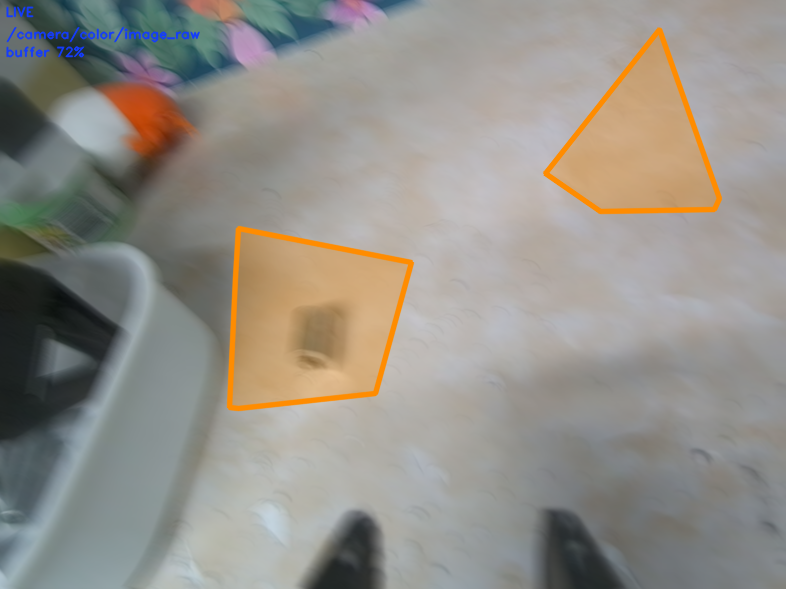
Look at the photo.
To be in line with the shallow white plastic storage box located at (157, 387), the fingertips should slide 13.1 cm left.
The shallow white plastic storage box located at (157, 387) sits 20.7 cm from the camera.
